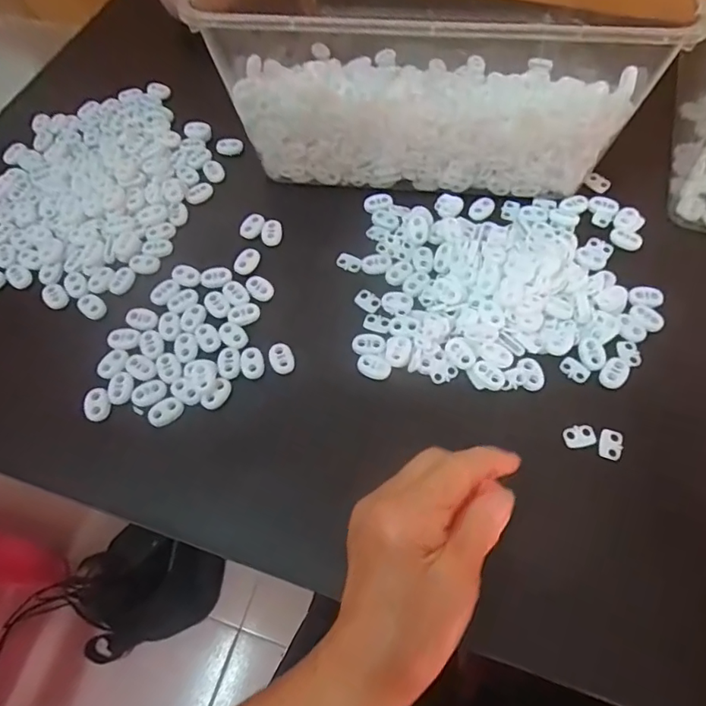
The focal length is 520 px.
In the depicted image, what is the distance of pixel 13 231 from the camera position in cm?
41.1

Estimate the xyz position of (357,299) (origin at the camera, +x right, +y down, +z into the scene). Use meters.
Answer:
(0.003, -0.038, 0.372)

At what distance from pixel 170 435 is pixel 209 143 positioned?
26.0 centimetres

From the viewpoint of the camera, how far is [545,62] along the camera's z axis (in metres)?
0.486

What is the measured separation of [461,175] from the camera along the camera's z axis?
0.400m

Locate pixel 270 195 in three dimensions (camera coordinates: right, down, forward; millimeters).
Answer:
(-68, -130, 428)

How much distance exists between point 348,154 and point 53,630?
1031mm

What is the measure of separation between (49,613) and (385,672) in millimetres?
1014

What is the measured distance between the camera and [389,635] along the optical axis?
21.7 cm

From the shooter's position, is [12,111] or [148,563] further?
[148,563]

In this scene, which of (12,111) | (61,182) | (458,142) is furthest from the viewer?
(12,111)

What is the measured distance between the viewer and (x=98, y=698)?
35.88 inches

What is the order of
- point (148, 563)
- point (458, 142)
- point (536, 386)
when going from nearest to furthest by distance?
point (536, 386), point (458, 142), point (148, 563)

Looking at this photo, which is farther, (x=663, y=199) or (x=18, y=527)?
(x=18, y=527)

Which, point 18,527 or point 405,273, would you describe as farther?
point 18,527

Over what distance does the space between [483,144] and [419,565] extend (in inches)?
11.43

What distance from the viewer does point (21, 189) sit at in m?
0.431

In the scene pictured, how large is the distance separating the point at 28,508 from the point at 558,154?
58.08 inches

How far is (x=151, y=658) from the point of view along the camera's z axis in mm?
944

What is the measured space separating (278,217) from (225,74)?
10.6 centimetres

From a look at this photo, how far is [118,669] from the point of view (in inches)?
36.72

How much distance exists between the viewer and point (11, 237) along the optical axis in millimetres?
409

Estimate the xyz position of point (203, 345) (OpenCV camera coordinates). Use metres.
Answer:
(-0.102, -0.005, 0.357)
